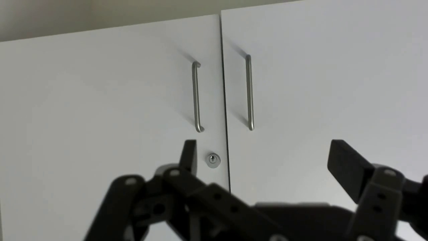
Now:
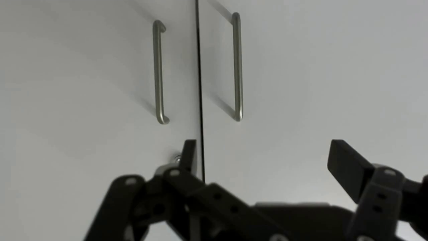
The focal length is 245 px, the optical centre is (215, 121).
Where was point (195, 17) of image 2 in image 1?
[221, 55]
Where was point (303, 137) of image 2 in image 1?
[301, 141]
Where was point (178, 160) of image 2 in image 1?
[210, 157]
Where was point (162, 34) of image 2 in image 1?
[197, 68]
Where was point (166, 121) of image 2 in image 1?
[202, 130]
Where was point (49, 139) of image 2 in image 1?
[124, 143]
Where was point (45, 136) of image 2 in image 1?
[122, 141]
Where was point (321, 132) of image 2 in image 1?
[315, 138]
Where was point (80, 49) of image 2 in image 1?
[143, 81]
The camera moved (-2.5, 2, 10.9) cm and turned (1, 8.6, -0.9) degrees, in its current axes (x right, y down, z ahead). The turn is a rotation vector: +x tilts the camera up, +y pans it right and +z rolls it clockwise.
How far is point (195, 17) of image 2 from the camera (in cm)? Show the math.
Same point in image 1: (221, 55)
Lens distortion: small
Corrected for the turn = (221, 55) rotated by (-1, -8.6, 0.9) degrees = (185, 59)
Shift in y = 59 - 17 = 42 px
Pixels from centre = 59 - 121 = -62 px
Depth = (focal length × move down - pixels from centre × move ahead) / shift = (245 × 2 - (-62) × 10.9) / 42 = (490 - (-675.8)) / 42 = 1165.8 / 42 = 27.8 cm
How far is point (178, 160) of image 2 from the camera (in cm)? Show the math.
Same point in image 1: (210, 157)
Lens distortion: small
Corrected for the turn = (210, 157) rotated by (-1, -8.6, 0.9) degrees = (172, 162)
Shift in x = 172 - 178 = -6 px, too small to triangulate
Estimated depth ≈ 28.7 cm
